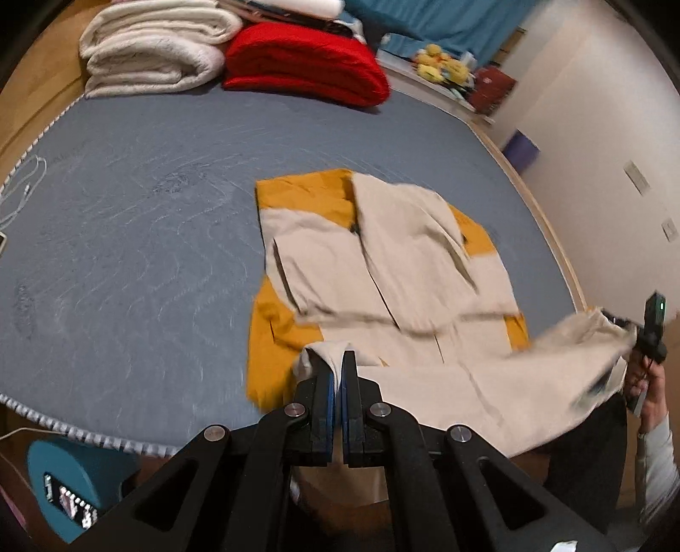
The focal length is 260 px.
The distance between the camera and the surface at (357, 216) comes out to 45.3 cm.
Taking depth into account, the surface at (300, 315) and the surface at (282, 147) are 41.5 cm apart.
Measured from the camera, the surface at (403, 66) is 105.9 cm away.
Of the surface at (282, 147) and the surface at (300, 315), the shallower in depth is the surface at (300, 315).
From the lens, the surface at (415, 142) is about 80.3 cm away.
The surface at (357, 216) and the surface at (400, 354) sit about 24.6 cm from each other.
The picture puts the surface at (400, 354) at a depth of 37.8 cm.
